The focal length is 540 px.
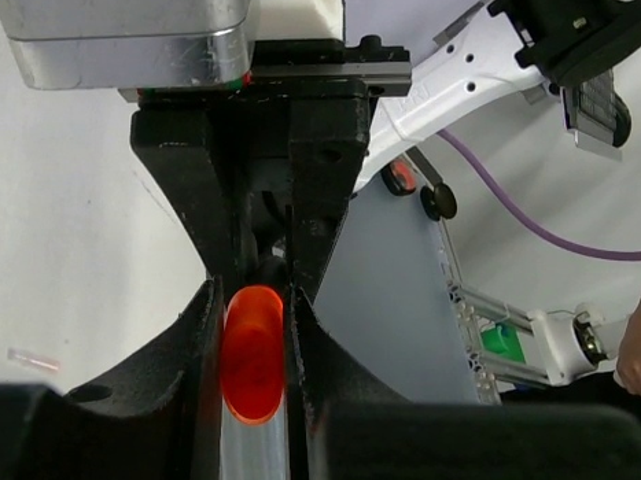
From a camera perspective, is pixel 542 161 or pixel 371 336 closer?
pixel 371 336

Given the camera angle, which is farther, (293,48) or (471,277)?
(471,277)

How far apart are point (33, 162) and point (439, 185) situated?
2.509ft

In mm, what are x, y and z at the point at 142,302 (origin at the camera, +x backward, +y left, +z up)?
(-470, 159, -56)

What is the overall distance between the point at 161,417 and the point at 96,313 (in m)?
0.431

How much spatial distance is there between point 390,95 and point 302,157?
0.031m

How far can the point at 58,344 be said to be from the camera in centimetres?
39.6

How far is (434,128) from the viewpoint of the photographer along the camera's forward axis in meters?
0.460

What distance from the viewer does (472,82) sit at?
0.421 m

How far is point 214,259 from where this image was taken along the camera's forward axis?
0.178 m

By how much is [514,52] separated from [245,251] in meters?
0.305

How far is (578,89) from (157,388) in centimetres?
69.1

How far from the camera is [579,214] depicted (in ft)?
4.825

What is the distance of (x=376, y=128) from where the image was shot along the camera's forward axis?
0.462 metres

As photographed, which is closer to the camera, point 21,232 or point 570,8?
point 570,8

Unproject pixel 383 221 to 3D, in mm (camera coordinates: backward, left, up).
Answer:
(-879, -100, 30)

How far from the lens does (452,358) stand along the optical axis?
0.854m

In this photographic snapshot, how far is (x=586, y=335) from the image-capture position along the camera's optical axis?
3.478 ft

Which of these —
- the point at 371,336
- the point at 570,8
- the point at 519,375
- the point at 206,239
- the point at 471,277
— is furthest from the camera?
the point at 471,277

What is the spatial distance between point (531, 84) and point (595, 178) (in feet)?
3.490

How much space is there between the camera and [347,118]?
13.6 centimetres

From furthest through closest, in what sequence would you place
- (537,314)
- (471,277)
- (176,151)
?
(471,277) > (537,314) > (176,151)

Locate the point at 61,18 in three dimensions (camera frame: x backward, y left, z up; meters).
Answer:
(-0.082, 0.041, 0.035)
